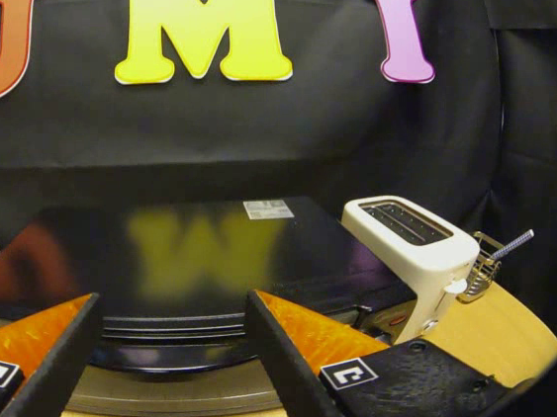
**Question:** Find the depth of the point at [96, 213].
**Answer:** 26.8 cm.

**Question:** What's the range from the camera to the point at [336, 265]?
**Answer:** 22.8 cm.

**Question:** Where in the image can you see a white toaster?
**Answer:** [412, 257]

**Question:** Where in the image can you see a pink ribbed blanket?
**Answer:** Can't see any pink ribbed blanket.

